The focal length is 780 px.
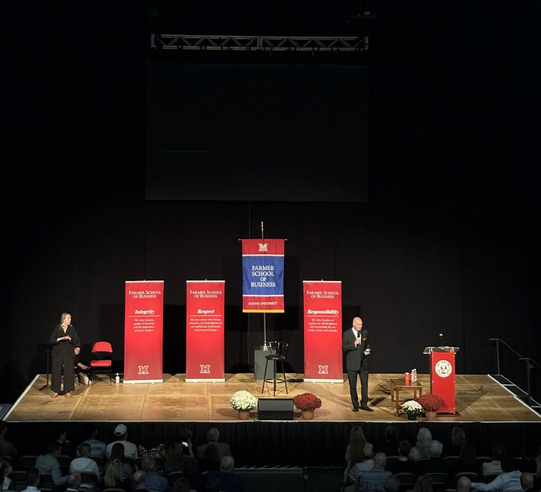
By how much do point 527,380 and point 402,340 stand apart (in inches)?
98.8

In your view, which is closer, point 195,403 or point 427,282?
point 195,403

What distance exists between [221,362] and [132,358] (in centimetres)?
143

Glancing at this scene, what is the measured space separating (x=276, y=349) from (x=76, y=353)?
331cm

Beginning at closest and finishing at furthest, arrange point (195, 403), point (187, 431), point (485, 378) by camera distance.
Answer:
point (187, 431), point (195, 403), point (485, 378)

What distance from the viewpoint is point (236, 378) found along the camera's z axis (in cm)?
1311

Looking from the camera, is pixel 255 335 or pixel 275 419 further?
pixel 255 335

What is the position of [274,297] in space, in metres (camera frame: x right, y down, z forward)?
(0.06, 0.84, 12.62)

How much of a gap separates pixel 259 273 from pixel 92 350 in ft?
10.1

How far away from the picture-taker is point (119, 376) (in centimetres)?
1300

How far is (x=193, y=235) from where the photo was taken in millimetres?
13633

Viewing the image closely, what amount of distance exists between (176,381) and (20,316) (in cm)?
295

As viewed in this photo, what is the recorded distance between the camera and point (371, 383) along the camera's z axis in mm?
12875

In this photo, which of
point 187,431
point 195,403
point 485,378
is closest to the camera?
point 187,431

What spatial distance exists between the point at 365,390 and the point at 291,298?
10.5 feet

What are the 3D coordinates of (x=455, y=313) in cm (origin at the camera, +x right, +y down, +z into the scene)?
(327, 120, 1373)

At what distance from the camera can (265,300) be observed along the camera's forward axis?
12.6 metres

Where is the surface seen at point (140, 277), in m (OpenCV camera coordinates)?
(-2.26, 0.55, 13.52)

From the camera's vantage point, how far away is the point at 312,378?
12.8 metres

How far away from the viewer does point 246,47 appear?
12844 mm

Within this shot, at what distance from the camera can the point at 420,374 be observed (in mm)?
13641
